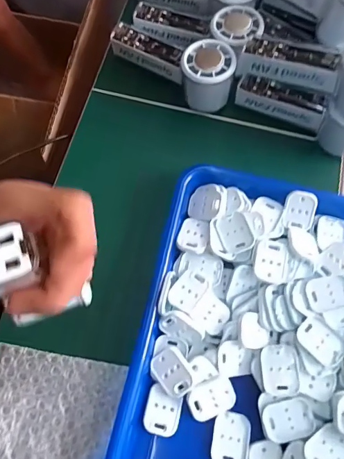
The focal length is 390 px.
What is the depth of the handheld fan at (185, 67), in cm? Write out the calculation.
Endpoints: (110, 45), (236, 68)
Actual size ~ 14.4 cm
Apparent size = sqrt((236 - 110)**2 + (68 - 45)**2) = 128 px
Depth = focal length * actual size / apparent size = 390 * 14.4 / 128 = 43.9 cm
